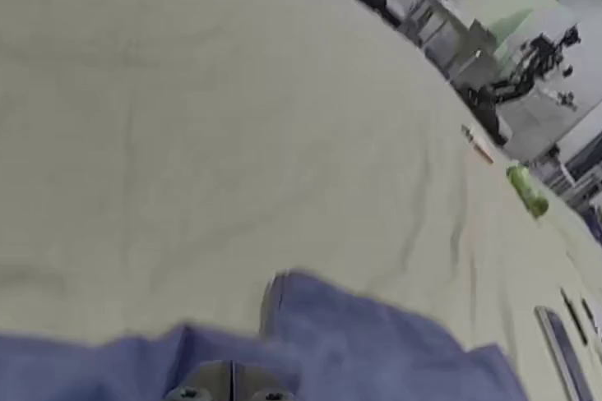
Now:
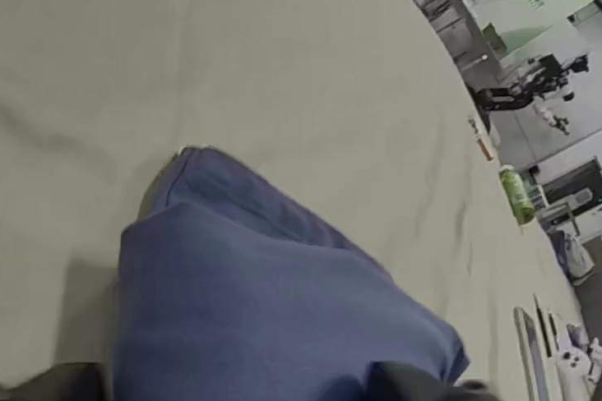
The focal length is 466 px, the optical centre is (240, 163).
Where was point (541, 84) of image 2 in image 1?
[539, 66]
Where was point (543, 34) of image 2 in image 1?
[528, 16]
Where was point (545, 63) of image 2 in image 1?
[537, 45]
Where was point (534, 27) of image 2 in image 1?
[518, 12]
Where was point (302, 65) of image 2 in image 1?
[257, 136]
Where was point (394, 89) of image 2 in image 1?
[367, 126]
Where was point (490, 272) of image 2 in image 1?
[501, 280]
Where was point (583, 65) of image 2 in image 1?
[574, 36]
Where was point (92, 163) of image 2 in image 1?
[51, 287]
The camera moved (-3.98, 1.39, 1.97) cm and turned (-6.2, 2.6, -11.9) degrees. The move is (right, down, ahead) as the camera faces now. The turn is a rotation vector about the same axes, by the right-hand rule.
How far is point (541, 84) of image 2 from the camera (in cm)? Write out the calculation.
Same point in image 1: (539, 66)
Lens distortion: too large to triangulate
Depth by eye ≈ 391.9 cm
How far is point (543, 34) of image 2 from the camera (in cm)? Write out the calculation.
Same point in image 1: (528, 16)
Lens distortion: too large to triangulate
Depth by eye ≈ 456.3 cm
